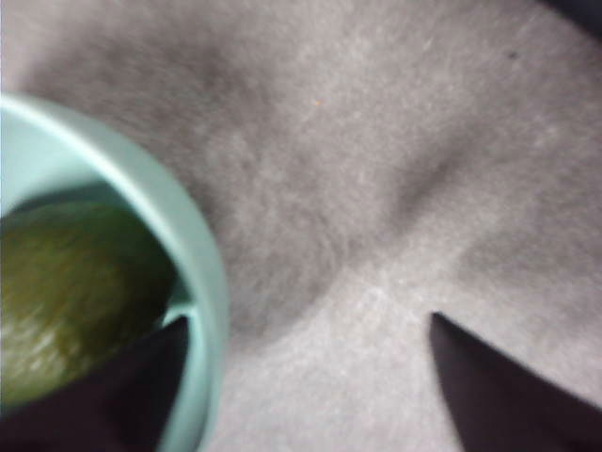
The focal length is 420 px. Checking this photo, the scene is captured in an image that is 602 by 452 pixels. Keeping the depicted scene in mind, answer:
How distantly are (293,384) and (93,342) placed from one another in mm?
81

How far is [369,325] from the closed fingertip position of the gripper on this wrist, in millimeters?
34

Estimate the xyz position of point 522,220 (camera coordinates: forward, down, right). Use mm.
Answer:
(134, -1, 67)

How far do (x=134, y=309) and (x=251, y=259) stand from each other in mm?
45

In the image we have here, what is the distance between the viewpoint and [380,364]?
15.4cm

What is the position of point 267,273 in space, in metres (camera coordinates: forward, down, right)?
(0.148, 0.017, -0.014)

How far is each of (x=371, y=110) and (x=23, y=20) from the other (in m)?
0.111

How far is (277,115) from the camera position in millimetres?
132

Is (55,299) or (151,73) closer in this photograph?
(55,299)

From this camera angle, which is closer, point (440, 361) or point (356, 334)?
point (440, 361)

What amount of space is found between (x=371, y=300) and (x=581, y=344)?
72mm

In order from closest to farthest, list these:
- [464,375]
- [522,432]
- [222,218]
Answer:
[522,432] → [464,375] → [222,218]

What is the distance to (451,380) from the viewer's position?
0.347ft

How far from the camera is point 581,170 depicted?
0.128 metres

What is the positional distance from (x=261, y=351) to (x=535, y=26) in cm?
13.6

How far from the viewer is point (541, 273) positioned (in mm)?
139

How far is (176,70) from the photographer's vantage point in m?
0.131

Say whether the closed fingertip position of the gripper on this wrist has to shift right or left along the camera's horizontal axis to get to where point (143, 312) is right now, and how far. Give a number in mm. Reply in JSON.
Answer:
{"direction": "left", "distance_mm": 45}

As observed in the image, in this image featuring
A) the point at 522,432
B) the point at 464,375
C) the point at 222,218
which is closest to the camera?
the point at 522,432

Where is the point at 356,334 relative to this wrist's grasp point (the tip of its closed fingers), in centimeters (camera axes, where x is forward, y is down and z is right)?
(2.9, 1.0, 1.6)

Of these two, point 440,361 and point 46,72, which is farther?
point 46,72

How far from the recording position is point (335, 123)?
13.1 centimetres

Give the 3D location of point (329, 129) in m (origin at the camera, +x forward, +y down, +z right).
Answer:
(0.132, -0.030, 0.007)

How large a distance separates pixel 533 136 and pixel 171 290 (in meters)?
0.117

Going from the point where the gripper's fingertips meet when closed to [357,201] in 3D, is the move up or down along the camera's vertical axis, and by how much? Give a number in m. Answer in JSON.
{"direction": "up", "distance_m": 0.037}

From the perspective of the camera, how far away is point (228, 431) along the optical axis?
170 mm

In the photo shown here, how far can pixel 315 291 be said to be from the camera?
0.148 m
